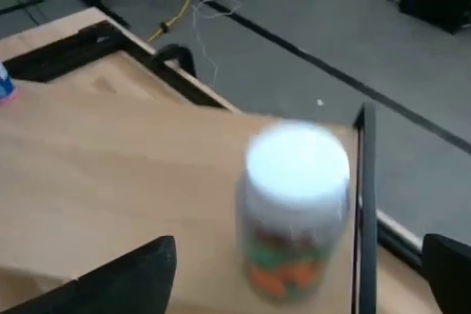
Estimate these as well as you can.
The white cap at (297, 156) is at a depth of 17 cm.
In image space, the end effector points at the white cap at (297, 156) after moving up.
